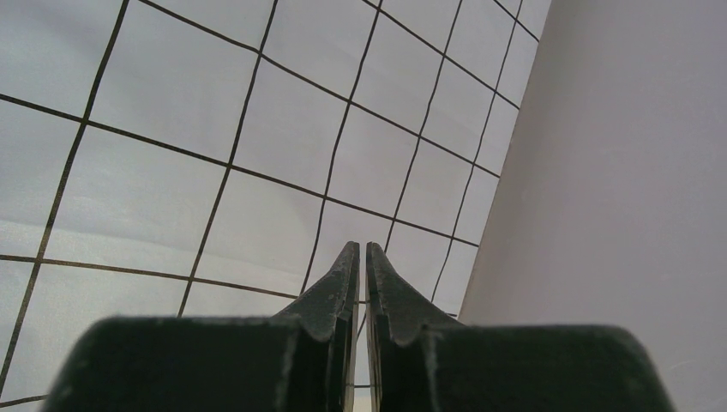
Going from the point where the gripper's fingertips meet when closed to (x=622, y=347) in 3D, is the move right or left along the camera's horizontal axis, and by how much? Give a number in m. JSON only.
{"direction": "right", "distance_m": 0.024}

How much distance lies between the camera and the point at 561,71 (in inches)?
17.48

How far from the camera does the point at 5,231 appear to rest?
199 mm

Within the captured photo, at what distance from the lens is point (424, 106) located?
34.4cm

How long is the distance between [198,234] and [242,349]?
24.5cm

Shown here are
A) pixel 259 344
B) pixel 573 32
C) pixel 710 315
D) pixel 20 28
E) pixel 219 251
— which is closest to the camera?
pixel 259 344

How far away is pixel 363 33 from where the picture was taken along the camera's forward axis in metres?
0.298

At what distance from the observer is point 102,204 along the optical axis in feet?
0.722

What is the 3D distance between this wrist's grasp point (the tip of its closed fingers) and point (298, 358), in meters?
0.116

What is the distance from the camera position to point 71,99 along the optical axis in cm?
20.5

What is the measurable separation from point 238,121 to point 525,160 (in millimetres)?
340

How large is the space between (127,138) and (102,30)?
0.200 feet

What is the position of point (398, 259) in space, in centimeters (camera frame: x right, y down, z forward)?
(3.0, 5.1, 35.6)

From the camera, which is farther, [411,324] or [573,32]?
[573,32]

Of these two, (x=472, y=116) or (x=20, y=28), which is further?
(x=472, y=116)

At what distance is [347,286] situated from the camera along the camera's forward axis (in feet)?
0.314

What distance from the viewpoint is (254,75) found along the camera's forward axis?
257 mm

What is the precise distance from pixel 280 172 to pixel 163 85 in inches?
3.69

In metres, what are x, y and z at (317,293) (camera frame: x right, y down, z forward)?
(-0.012, 0.021, 0.091)

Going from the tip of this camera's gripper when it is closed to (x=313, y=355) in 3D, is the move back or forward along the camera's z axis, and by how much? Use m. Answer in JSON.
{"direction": "back", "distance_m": 0.109}

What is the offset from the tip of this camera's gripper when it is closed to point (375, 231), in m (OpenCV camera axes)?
(0.009, 0.006, 0.185)

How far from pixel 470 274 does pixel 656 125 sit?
23.4 cm

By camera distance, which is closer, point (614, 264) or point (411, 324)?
point (411, 324)

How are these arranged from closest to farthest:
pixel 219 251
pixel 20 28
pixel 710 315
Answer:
pixel 20 28 < pixel 219 251 < pixel 710 315

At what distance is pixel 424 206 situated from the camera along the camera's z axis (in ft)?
1.189

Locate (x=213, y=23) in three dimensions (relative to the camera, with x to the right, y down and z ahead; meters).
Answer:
(-0.100, -0.118, 0.238)

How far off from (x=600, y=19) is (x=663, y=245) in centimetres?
26.6
